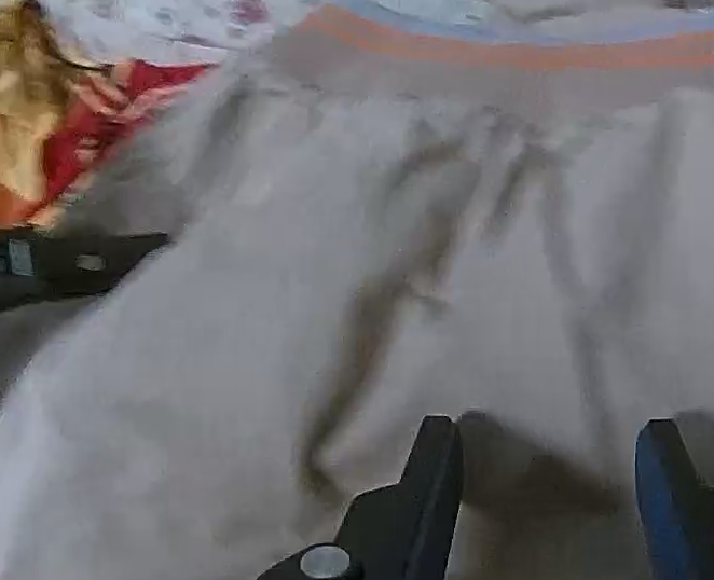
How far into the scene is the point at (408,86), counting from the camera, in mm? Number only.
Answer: 233
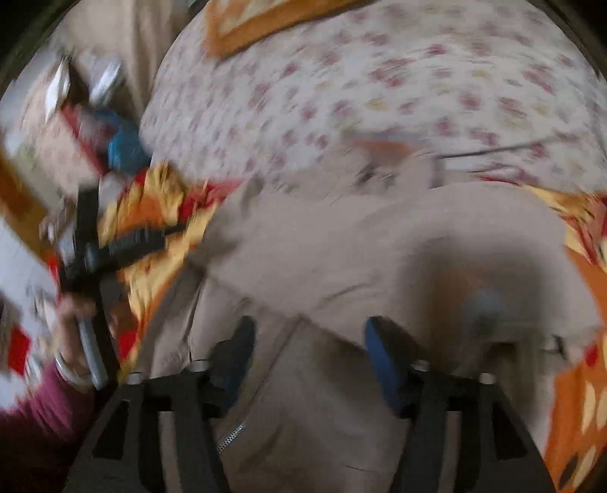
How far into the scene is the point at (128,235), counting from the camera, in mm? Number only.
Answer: 191
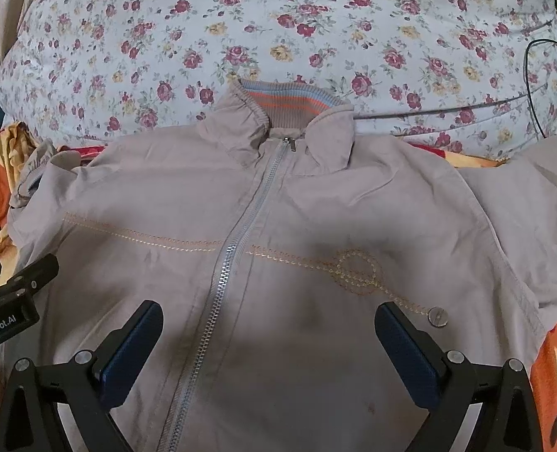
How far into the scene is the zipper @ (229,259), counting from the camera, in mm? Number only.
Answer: 175
